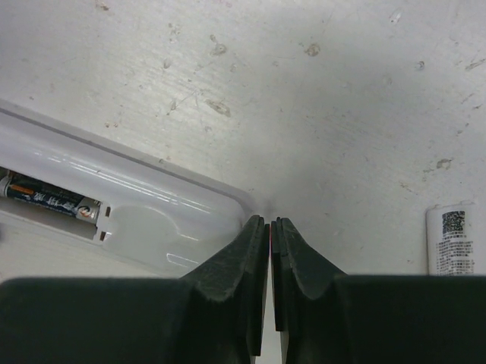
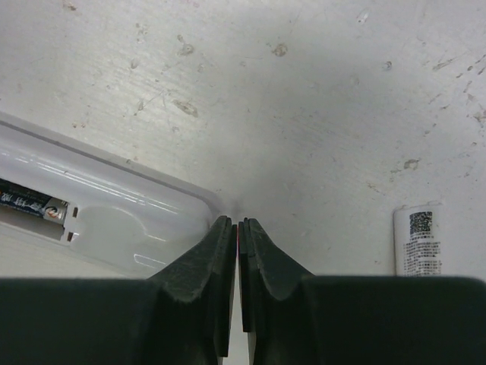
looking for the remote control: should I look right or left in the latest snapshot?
left
